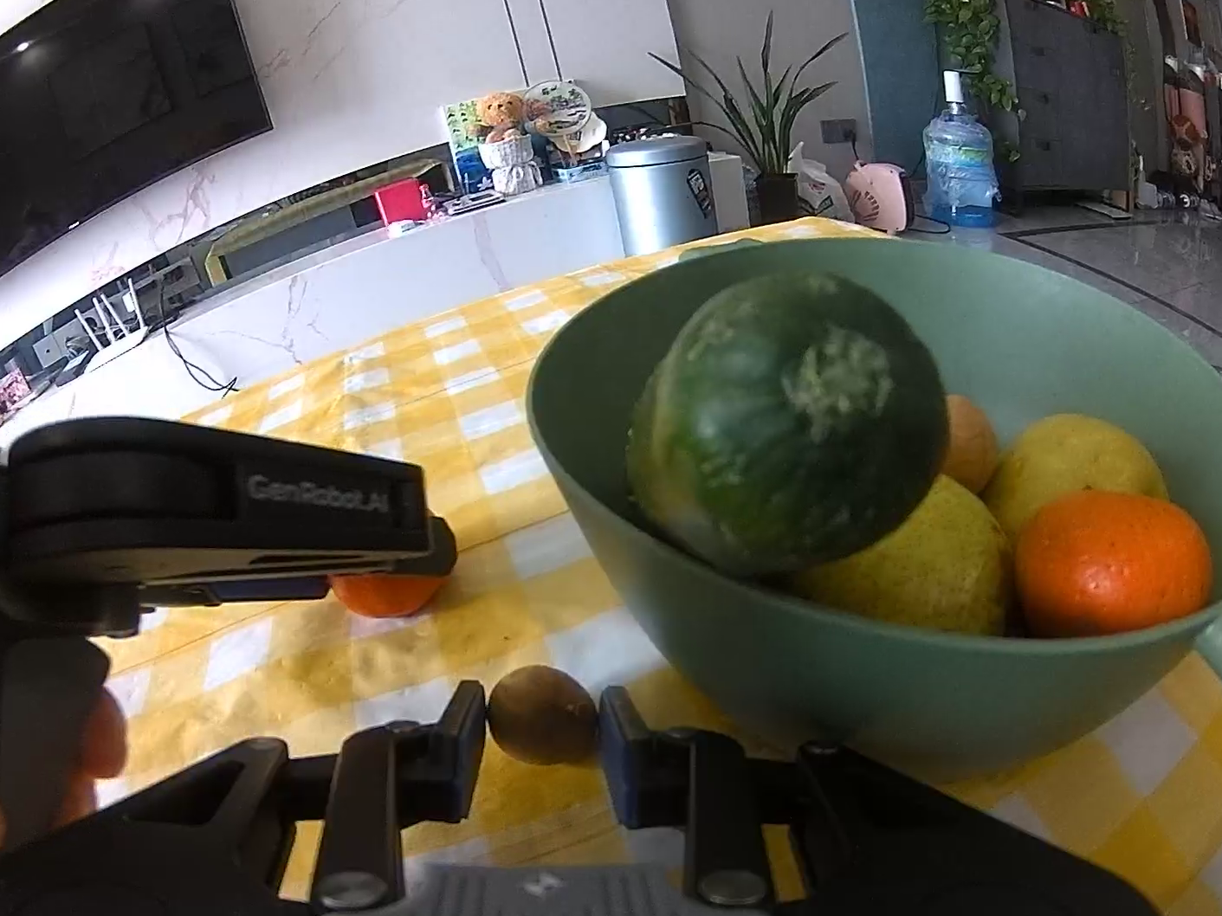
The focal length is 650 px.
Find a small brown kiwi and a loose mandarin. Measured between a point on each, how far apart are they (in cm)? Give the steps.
Small brown kiwi: at (544, 714), depth ≈ 12.9 cm
Loose mandarin: at (386, 595), depth ≈ 20.8 cm
Difference in the image plane ≈ 5.5 cm
Depth difference = 20.8 - 12.9 = 7.9 cm
Total distance = sqrt(difference in the image plane^2 + depth difference^2) = sqrt(5.5^2 + 7.9^2) = 9.6 cm
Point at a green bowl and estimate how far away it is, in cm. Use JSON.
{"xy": [858, 658], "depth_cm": 8.1}
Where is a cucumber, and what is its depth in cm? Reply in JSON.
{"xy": [789, 433], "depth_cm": 5.0}
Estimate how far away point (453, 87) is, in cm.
146.7
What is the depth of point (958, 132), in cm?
153.4
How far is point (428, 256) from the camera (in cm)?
151.7
